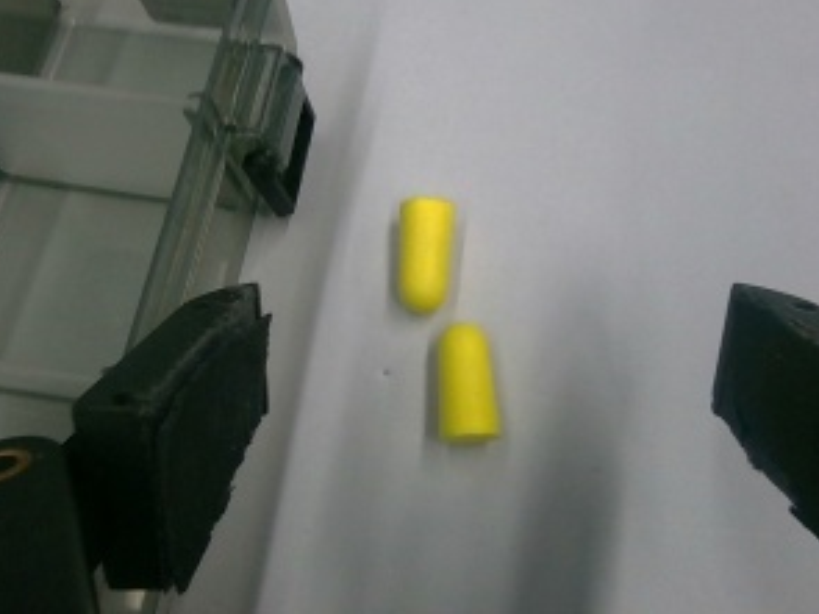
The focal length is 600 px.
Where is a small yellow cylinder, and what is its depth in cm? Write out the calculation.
Position in the image: (470, 412)
Opposite edges: (469, 323), (469, 440)
Apparent size = 440 - 323 = 117 px
True size: about 2.4 cm
Depth = focal length * true size / apparent size = 600 * 2.4 / 117 = 12.3 cm
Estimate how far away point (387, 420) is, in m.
0.13
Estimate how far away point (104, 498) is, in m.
0.06
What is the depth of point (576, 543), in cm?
12.5
